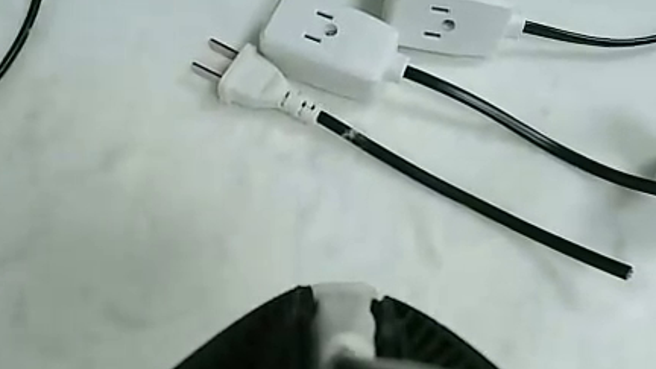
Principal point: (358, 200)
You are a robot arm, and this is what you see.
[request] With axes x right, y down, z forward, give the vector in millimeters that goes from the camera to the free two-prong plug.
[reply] -42, -47, 260
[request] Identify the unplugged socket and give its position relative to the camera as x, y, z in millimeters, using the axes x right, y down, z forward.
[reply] -12, -60, 261
